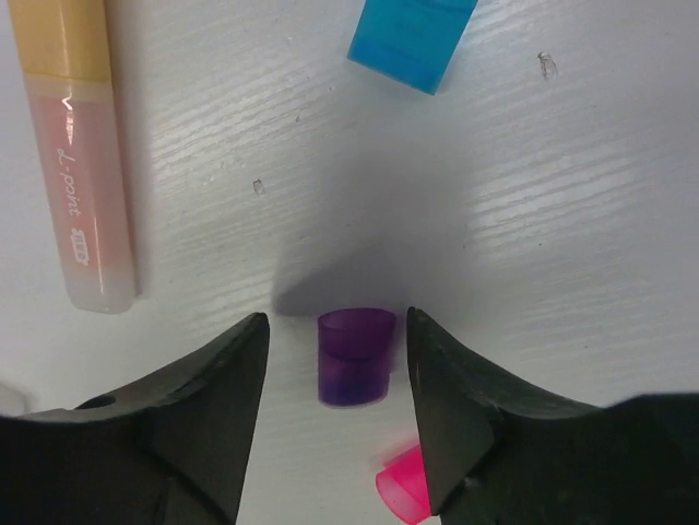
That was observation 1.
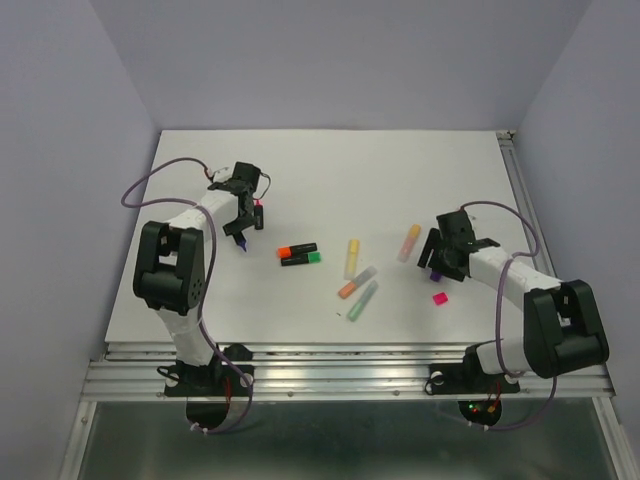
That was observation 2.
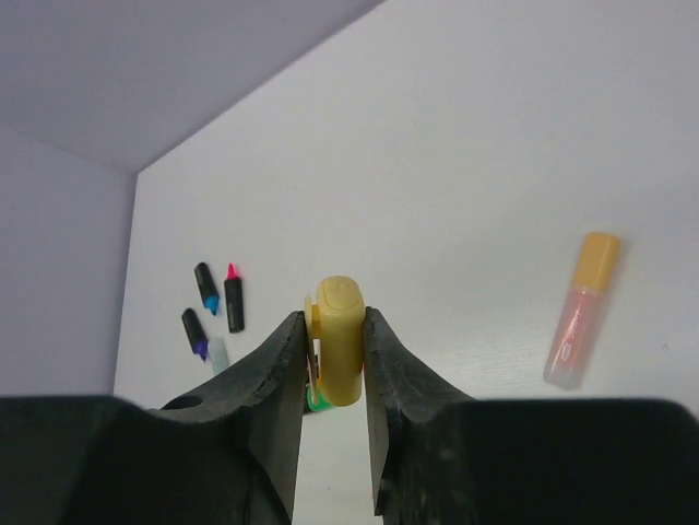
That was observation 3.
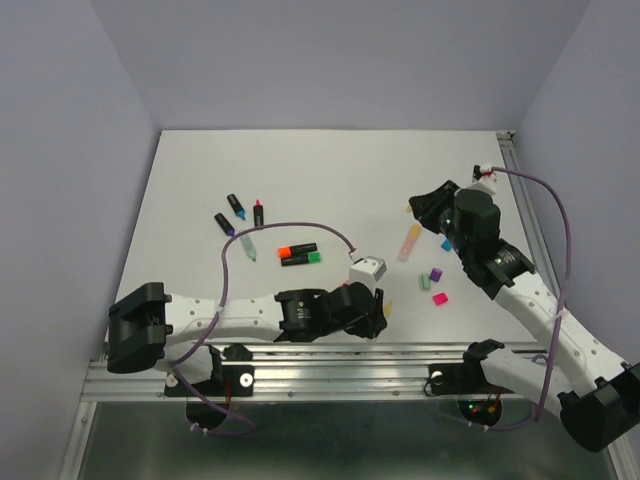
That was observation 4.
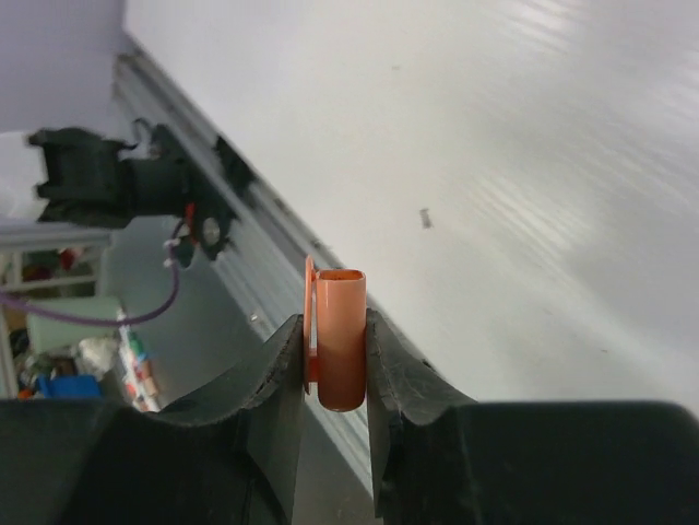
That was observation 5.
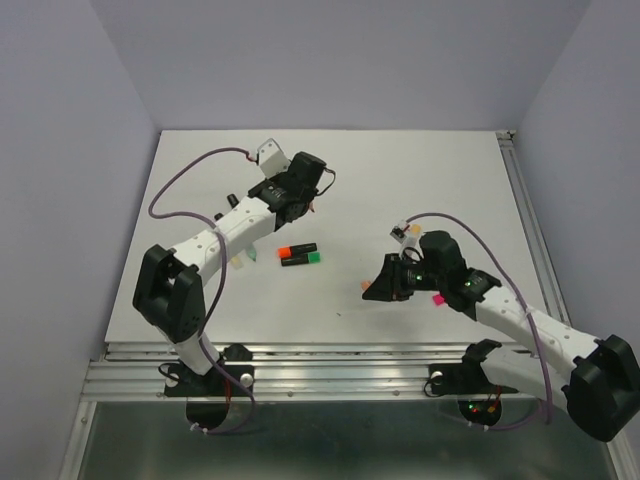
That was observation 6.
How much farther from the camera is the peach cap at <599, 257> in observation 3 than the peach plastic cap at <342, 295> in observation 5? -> 18.6 cm
